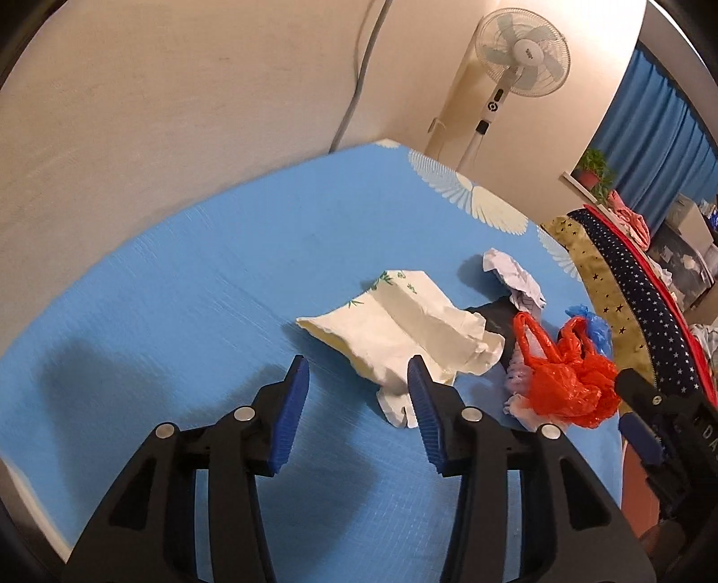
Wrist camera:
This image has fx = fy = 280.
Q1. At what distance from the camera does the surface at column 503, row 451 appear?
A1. It's about 0.057 m away.

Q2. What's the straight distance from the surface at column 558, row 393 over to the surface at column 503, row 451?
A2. They're about 0.110 m apart.

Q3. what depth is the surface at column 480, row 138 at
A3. 1.060 m, roughly.

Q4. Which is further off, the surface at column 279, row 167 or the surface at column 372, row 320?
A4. Probably the surface at column 279, row 167.

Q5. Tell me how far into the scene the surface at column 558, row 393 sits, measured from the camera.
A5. The camera is 0.128 m from the surface at column 558, row 393.

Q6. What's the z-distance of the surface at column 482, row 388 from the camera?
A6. 0.170 m, roughly.

